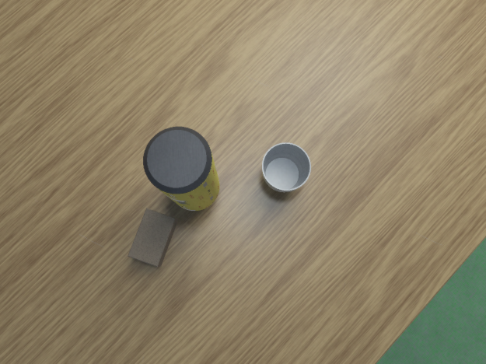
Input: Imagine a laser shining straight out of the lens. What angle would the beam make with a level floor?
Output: 80 deg
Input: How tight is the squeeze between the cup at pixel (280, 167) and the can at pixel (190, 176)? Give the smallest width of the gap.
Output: 4.4 centimeters
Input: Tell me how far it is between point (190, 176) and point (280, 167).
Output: 15.7 centimeters
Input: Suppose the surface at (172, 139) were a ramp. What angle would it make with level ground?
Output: 0 deg
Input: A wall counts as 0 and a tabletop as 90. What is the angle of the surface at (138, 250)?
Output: 90 deg
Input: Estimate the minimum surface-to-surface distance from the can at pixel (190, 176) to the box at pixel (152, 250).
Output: 1.3 centimeters
